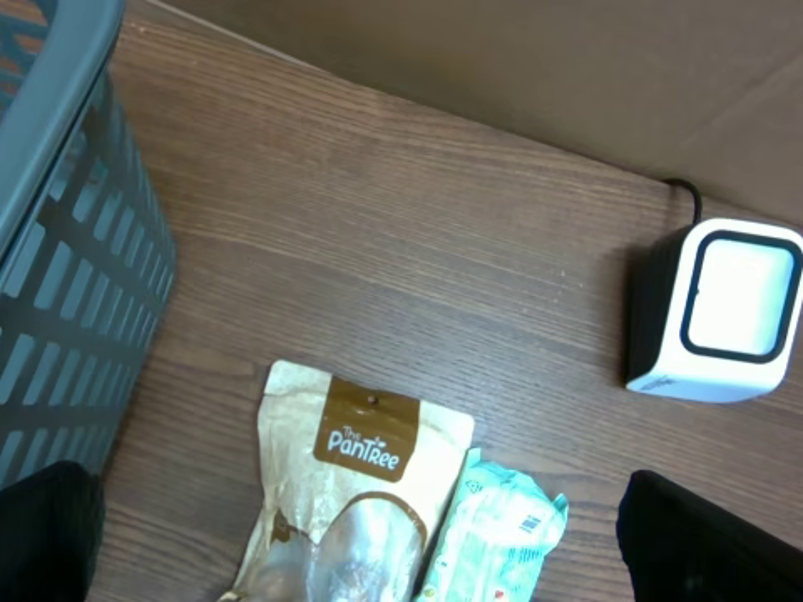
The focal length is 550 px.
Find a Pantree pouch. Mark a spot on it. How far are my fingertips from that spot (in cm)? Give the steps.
Where the fingertips would meet: pixel (350, 494), depth ~ 9.5 cm
Pantree pouch: pixel (363, 445), depth ~ 36.8 cm
Ahead = object depth - fingertip depth = 36.8 - 9.5 = 27.3 cm
Right of the fingertips ~ 0.6 cm
Down from the fingertips ~ 6.3 cm
Straight-line distance = sqrt(ahead**2 + right**2 + down**2) = sqrt(27.3**2 + 0.6**2 + 6.3**2) = 28.0 cm
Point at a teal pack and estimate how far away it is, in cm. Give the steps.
Location: (506, 524)
Edge pixels: (445, 523), (543, 558)
Size in pixels = sqrt((543 - 445)**2 + (558 - 523)**2) = 104 px
Real size ~ 7.3 cm
Depth = focal length * real size / size in pixels = 550 * 7.3 / 104 = 38.6 cm
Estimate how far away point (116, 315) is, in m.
0.297
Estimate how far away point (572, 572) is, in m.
0.389
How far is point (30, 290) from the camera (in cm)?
19.9
